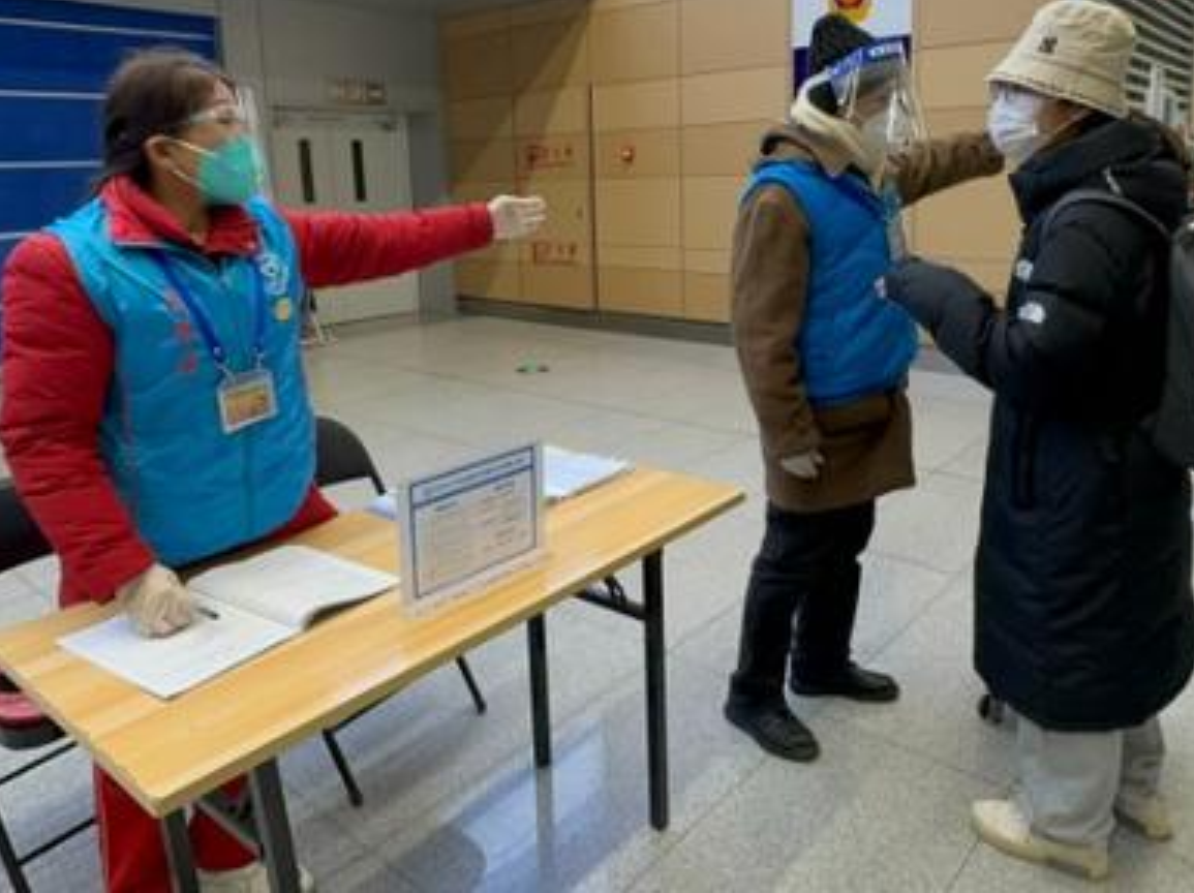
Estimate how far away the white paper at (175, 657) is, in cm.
111.2
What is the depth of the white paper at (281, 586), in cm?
127.0
